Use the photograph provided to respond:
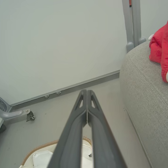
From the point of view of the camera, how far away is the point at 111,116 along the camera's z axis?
0.604 m

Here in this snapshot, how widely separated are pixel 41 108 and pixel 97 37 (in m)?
0.649

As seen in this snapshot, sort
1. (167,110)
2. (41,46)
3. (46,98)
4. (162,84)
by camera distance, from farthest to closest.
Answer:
(46,98)
(41,46)
(162,84)
(167,110)

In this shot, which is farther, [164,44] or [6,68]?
[6,68]

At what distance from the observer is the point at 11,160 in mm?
605

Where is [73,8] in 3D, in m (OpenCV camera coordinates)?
(-0.050, -0.350, 0.548)

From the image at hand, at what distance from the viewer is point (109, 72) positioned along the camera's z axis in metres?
0.761

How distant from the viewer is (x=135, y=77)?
31.8cm

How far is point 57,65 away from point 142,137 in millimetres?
587

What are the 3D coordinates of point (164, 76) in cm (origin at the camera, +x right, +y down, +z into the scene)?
(15.6, -1.5, 21.9)

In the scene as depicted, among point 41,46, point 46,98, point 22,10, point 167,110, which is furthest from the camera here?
point 46,98

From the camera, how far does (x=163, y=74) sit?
0.218m

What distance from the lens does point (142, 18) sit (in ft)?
1.895

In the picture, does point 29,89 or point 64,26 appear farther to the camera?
point 29,89

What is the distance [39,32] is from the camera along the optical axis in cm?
60.1

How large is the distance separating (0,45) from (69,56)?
38.2 cm

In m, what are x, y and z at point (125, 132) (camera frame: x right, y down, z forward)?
(0.198, 0.228, 0.516)

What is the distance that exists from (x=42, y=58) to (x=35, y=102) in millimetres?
449

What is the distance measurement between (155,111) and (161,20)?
0.575 m

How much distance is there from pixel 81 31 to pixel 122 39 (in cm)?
22.8

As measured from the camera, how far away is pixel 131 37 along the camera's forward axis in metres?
0.635

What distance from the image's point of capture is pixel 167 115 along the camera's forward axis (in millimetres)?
203

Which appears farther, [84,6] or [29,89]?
[29,89]
